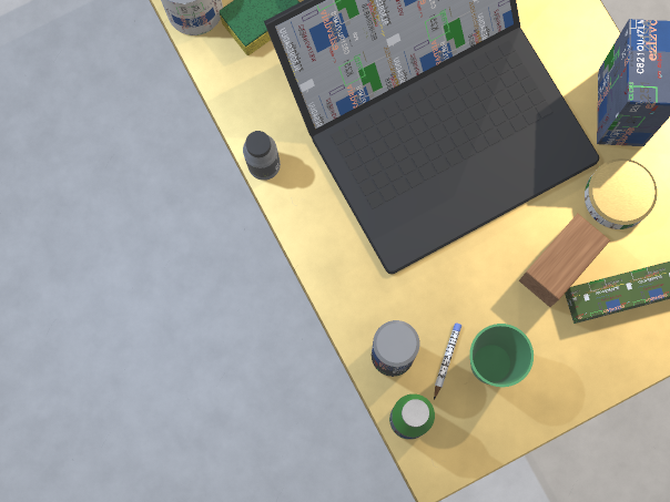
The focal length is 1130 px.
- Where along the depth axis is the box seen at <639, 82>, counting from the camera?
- The camera is 1.29 metres from the box seen at <639, 82>.
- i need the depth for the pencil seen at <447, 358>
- Estimated at 1.39 metres.
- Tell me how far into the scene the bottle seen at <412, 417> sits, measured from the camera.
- About 1.24 metres.
